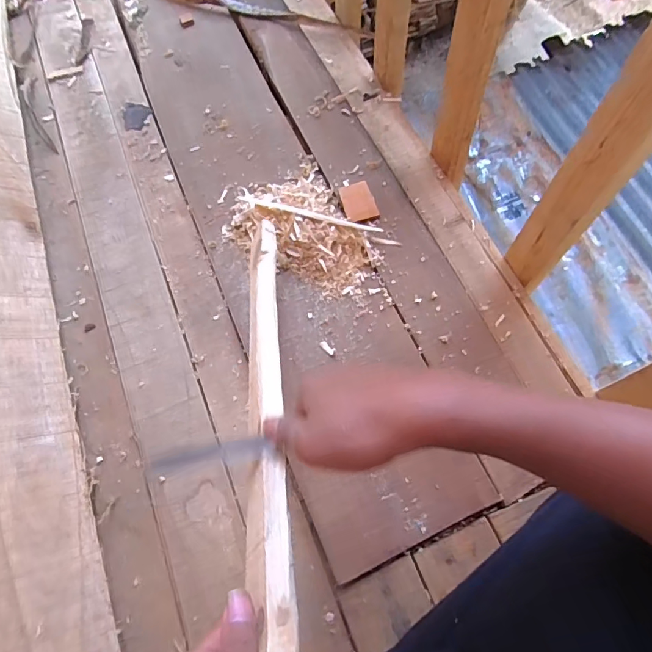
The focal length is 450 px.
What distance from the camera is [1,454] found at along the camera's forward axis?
457 millimetres

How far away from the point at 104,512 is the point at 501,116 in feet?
4.197

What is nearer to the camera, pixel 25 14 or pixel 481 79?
pixel 481 79

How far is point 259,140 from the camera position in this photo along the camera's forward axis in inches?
27.76

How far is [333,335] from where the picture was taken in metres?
0.566

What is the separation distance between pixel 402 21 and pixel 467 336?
1.561ft

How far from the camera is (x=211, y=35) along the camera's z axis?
807 millimetres

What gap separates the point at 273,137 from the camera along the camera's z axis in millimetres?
707

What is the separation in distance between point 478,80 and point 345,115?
9.09 inches

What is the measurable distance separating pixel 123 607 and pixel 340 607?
0.221 metres

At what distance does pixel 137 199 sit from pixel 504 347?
55.6 centimetres

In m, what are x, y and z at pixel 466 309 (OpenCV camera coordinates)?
(0.180, -0.021, 0.576)

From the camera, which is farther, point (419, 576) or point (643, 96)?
point (419, 576)

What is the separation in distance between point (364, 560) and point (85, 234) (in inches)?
22.11

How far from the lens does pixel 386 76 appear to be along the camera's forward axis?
0.726 meters

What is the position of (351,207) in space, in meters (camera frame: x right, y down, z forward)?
(0.036, -0.167, 0.635)

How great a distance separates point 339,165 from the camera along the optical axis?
2.207 ft

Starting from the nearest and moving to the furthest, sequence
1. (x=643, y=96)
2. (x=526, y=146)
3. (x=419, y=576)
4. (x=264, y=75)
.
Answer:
(x=643, y=96), (x=419, y=576), (x=264, y=75), (x=526, y=146)

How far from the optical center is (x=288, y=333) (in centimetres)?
56.9

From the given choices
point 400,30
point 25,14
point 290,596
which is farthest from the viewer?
point 25,14

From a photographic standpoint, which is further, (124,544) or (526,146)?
(526,146)

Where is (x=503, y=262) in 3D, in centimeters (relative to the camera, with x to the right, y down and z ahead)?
(23.9, -8.6, 60.6)

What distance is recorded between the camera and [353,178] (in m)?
0.662
